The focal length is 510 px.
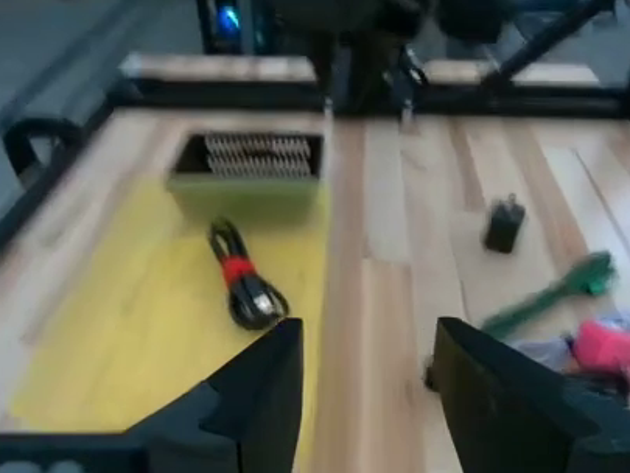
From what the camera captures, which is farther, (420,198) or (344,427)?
(420,198)

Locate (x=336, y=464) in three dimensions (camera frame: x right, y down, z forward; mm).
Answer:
(15, 154, 334)

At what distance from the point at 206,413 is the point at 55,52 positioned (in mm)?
3776

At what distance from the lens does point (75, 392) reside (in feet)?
1.244

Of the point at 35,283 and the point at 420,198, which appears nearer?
the point at 35,283

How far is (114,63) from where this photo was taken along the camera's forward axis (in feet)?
10.150

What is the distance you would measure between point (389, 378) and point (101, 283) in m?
0.274

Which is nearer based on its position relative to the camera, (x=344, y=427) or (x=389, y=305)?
(x=344, y=427)

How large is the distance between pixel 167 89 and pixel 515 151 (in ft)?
1.641

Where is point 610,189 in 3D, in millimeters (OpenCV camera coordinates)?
(338, -54, 564)

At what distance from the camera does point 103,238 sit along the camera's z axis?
0.517 m

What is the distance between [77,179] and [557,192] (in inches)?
21.91

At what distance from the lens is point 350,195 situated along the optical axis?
566 mm

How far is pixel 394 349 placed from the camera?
405 mm

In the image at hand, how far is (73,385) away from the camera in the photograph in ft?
1.263

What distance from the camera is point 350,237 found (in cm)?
51.2

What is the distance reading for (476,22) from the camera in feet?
0.885

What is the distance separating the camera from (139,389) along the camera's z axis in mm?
382

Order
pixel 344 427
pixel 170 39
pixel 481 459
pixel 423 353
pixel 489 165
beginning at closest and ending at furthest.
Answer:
pixel 481 459, pixel 344 427, pixel 423 353, pixel 489 165, pixel 170 39

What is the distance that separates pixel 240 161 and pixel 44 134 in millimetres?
254

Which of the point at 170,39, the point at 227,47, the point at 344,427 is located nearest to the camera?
the point at 344,427

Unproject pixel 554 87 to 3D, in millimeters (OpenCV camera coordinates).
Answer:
(346, -214, 721)

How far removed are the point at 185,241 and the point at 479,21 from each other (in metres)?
0.347
